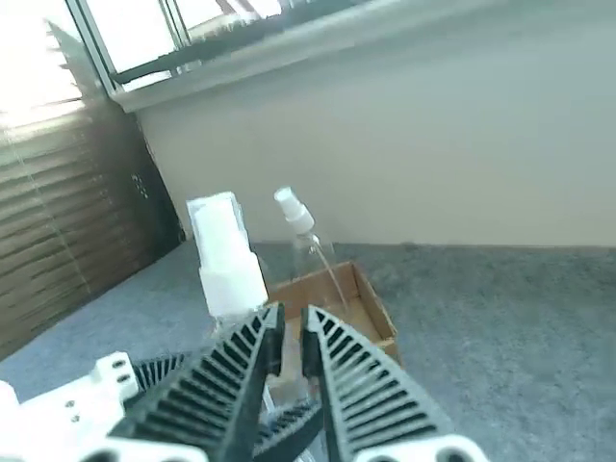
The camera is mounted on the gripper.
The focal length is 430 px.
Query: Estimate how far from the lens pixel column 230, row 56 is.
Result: 0.539m, roughly.
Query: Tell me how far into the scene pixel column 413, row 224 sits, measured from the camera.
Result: 0.546m.
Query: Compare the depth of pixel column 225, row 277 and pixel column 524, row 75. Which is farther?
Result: Pixel column 524, row 75 is deeper.
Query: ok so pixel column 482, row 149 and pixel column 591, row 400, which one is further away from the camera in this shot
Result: My answer is pixel column 482, row 149.
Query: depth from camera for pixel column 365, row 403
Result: That's 0.088m.
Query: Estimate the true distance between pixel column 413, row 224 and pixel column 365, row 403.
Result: 0.473m
